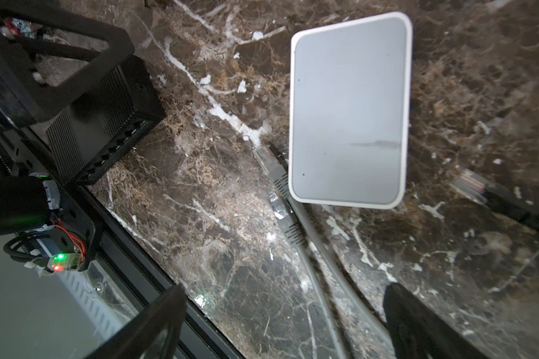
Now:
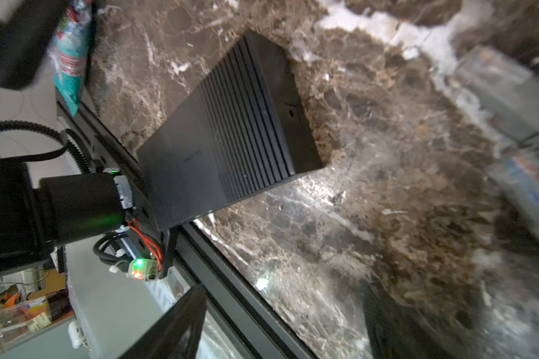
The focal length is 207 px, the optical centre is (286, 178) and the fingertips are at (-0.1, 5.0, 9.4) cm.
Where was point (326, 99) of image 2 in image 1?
[210, 151]
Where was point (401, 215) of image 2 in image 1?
[241, 216]
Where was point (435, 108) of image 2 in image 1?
[254, 165]
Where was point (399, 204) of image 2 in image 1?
[240, 211]
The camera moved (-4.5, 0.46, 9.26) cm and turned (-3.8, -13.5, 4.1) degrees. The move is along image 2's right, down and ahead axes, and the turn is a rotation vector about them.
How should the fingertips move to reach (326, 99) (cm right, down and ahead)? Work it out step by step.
Match in image 1: (210, 151)
Lens distortion: small
Without the rotation = (210, 151) rotated by (3.8, 13.5, -4.1) degrees = (259, 142)
Shift in x = 259 − 326 = -67 px
Pixels from centre = 259 − 286 = -27 px
Depth = (focal length × move right − pixels from centre × move ahead) ÷ shift = (207 × (-4.5) − (-27) × 9.26) ÷ (-67) = (-931.5 − (-250.02)) ÷ (-67) = -681.48 ÷ (-67) = 10.2 cm
Right of the camera ≈ 2.0 cm
Down from the camera ≈ -3.7 cm
From the fingertips = (right, down, depth) − fingertips = (2.0, -3.7, 10.2) − (-0.1, 5.0, 9.4) = (2.1, -8.7, 0.8) cm
Is that point where the fingertips would close? no
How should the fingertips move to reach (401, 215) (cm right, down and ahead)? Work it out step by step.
Match in image 1: (241, 216)
Lens distortion: small
Without the rotation = (241, 216) rotated by (3.8, 13.5, -4.1) degrees = (293, 203)
Shift in x = 293 − 401 = -108 px
Pixels from centre = 293 − 286 = 7 px
Depth = (focal length × move right − pixels from centre × move ahead) ÷ shift = (207 × (-4.5) − 7 × 9.26) ÷ (-108) = (-931.5 − 64.82) ÷ (-108) = -996.32 ÷ (-108) = 9.2 cm
Right of the camera = (x − centre x) × depth ÷ focal length = (401 − 286) × 9.2 ÷ 207 = 5.1 cm
Down from the camera = (y − centre y) × depth ÷ focal length = (215 − 178) × 9.2 ÷ 207 = 1.6 cm
From the fingertips = (right, down, depth) − fingertips = (5.1, 1.6, 9.2) − (-0.1, 5.0, 9.4) = (5.2, -3.4, -0.2) cm
Is that point where the fingertips would close? no
